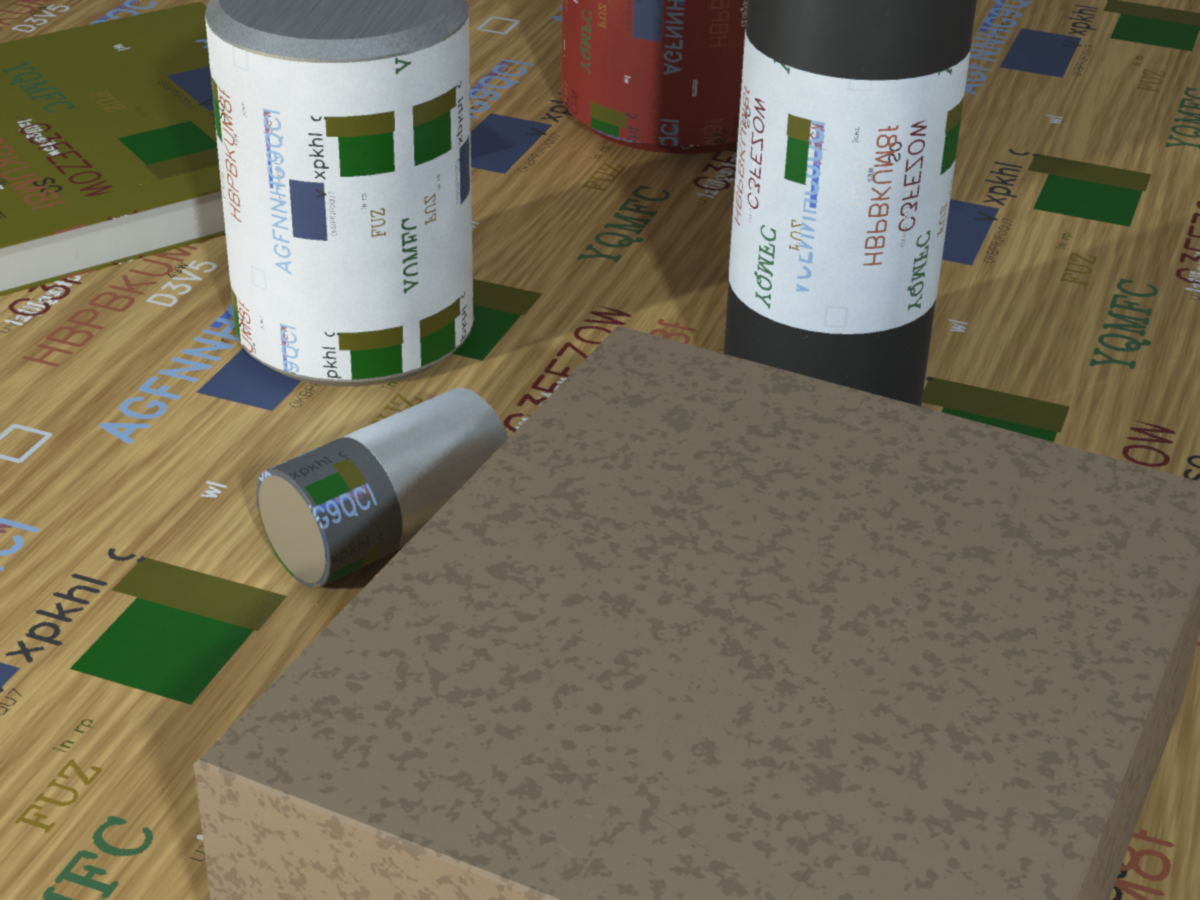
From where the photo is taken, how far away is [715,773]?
0.362 metres

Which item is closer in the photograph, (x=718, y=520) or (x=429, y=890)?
(x=429, y=890)

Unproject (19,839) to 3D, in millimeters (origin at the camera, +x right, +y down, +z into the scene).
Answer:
(-128, 86, 432)

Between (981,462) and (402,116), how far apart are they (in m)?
0.194

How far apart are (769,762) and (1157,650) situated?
0.088m

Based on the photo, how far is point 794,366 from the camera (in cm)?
55.2

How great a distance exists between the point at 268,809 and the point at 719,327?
0.300m

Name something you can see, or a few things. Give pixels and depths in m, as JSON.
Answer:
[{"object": "can", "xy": [345, 182], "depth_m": 0.547}]

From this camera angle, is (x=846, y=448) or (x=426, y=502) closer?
(x=846, y=448)

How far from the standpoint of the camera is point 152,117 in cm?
70.1

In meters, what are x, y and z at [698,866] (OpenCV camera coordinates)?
(0.017, 0.073, 0.343)

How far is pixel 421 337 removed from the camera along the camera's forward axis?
584 millimetres

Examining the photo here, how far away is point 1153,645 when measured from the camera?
0.396m

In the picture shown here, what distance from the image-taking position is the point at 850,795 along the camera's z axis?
1.176ft

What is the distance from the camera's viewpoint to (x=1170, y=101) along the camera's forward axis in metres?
0.776

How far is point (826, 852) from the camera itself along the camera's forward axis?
13.64 inches

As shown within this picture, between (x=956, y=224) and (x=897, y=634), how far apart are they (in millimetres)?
317

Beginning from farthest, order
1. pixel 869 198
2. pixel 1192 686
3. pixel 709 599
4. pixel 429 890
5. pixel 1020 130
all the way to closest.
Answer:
pixel 1020 130 > pixel 869 198 > pixel 1192 686 > pixel 709 599 > pixel 429 890
